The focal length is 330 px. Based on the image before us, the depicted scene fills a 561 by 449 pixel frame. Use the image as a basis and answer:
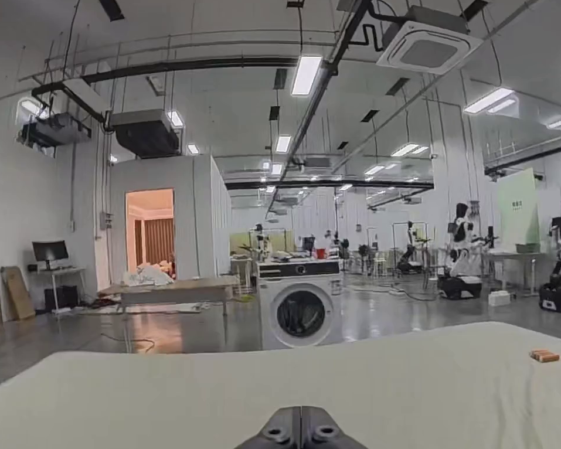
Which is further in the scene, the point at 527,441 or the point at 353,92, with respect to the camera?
the point at 353,92

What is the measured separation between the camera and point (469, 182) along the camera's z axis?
7.005 m

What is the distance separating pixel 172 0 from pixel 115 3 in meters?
1.046

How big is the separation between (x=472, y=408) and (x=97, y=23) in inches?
291.24

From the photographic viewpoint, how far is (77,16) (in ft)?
15.418

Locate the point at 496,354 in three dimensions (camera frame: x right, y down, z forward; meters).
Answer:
(0.737, 0.427, 0.910)

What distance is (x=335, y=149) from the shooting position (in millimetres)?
9861

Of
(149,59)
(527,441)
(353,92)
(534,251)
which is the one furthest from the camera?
(353,92)

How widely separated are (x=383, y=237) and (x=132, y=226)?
6474 mm

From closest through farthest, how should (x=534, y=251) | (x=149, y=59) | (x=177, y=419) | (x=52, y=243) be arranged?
(x=177, y=419)
(x=534, y=251)
(x=52, y=243)
(x=149, y=59)

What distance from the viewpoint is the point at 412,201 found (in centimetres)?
904.5

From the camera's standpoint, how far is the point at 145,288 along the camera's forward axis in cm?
220.7

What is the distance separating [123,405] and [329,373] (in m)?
0.609

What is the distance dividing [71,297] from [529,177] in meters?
8.434

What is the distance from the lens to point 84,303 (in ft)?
18.861

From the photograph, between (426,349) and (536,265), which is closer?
(426,349)

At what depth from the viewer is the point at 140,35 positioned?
5.761m

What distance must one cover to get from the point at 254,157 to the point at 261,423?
926.1 cm

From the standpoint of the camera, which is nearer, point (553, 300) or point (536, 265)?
point (553, 300)

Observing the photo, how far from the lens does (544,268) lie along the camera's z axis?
14.066 feet

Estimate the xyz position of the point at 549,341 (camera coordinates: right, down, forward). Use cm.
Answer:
(102.7, 41.6, 93.3)

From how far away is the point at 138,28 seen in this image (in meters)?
5.538

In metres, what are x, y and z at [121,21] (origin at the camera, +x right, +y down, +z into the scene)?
(-3.039, -3.955, 5.230)
